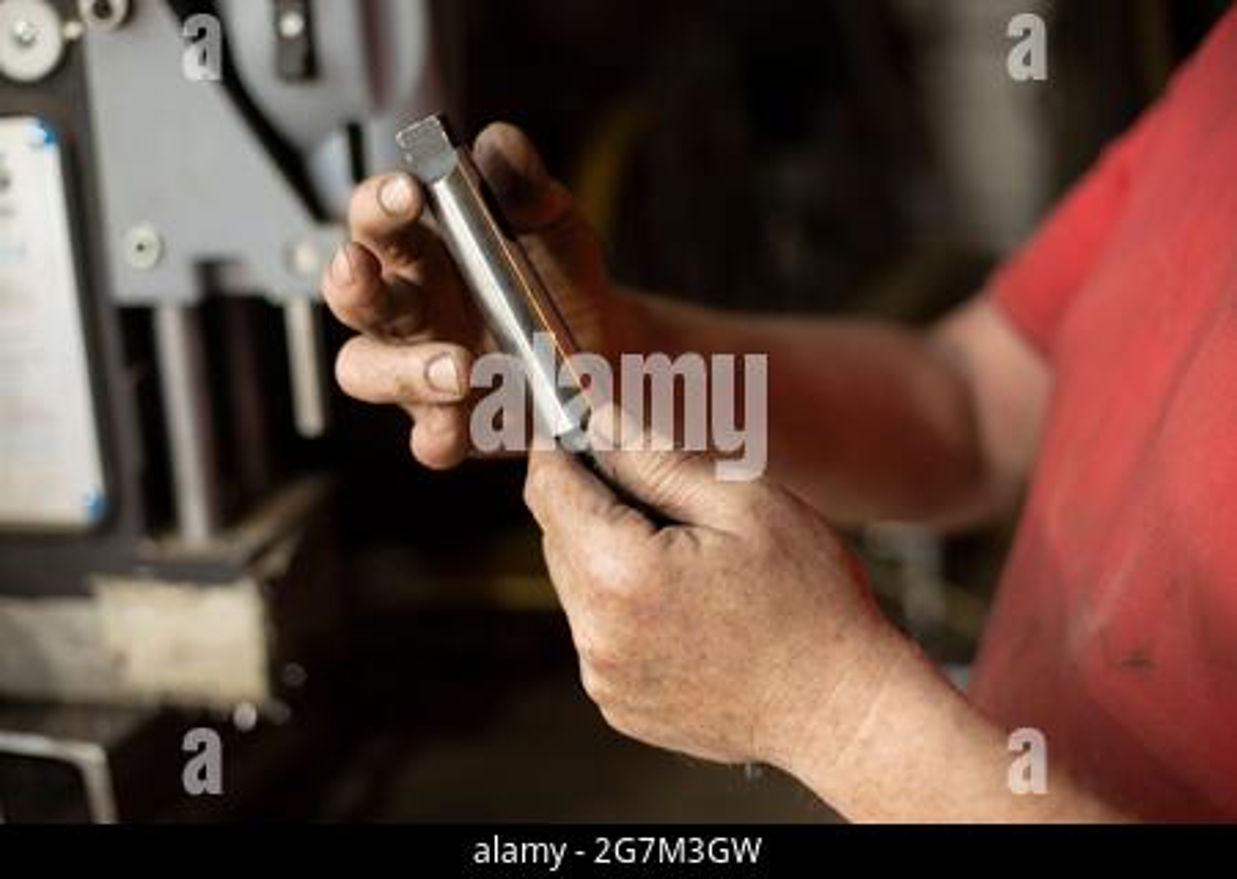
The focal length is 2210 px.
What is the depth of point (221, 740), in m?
0.804
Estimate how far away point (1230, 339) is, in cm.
70.1
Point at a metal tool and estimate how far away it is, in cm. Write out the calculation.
Location: (501, 281)
Endpoints: (419, 122), (595, 462)
Size in pixels = √((595 − 419)² + (462 − 122)²) = 383 px
Actual size ≈ 11.5 cm
Depth = focal length × actual size / size in pixels = 2210 × 11.5 / 383 = 66.4 cm
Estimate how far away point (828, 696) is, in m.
0.650
